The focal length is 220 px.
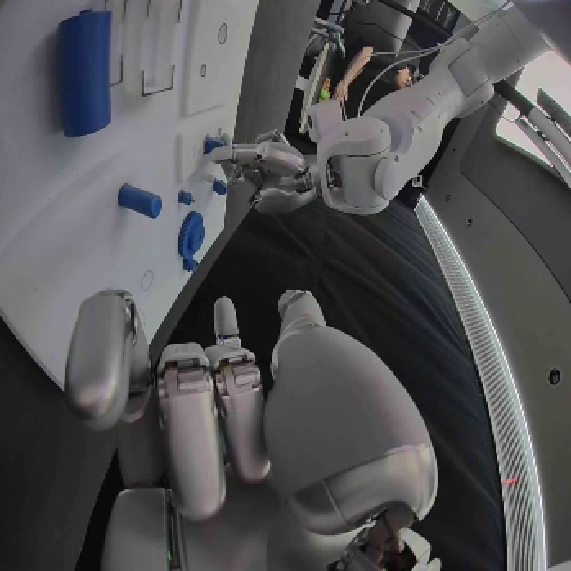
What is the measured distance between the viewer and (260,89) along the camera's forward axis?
388 millimetres

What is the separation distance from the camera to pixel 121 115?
124 mm

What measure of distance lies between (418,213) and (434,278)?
4.740 ft

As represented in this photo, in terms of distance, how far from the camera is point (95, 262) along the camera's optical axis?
0.452ft

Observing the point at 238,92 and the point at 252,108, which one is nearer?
the point at 238,92

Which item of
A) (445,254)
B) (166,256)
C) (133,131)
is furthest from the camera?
(445,254)

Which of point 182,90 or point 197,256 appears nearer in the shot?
point 182,90

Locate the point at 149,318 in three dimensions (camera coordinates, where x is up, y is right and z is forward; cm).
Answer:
(-3.0, -17.8, 25.6)

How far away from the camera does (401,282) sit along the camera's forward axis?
1358 mm

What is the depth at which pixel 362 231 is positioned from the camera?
1595mm

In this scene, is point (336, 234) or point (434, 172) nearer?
point (336, 234)

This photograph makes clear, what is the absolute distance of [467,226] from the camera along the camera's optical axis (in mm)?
1683

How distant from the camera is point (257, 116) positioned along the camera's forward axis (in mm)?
434

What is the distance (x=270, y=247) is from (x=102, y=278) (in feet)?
3.018

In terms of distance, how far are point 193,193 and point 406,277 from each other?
151.3cm

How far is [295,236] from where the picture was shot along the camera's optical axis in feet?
3.938

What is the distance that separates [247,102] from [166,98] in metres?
0.237

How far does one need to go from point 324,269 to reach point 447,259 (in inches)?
63.78

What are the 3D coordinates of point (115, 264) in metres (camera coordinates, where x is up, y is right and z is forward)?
(0.020, -0.152, 0.164)

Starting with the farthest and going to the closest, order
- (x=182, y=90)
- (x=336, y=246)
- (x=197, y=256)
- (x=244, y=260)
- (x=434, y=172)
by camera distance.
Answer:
(x=434, y=172) → (x=336, y=246) → (x=244, y=260) → (x=197, y=256) → (x=182, y=90)

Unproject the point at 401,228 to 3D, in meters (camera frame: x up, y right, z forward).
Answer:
(0.502, 1.199, 2.102)

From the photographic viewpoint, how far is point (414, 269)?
1587 mm

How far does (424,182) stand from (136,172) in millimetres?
3503
